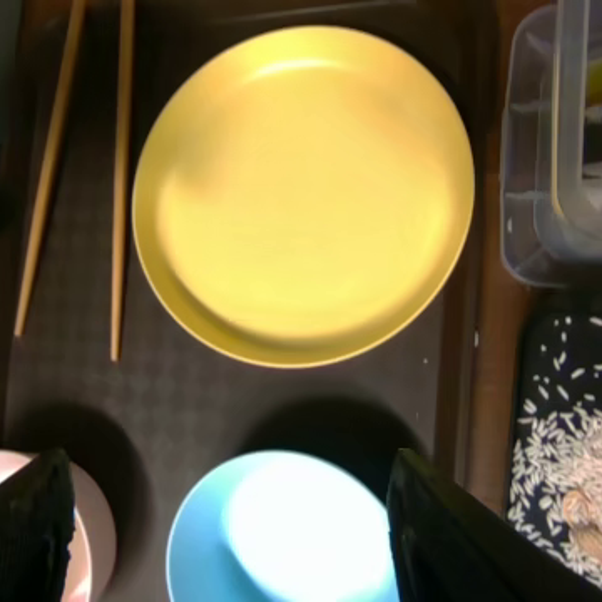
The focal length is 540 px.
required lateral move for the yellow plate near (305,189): right
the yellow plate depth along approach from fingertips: 23.2 cm
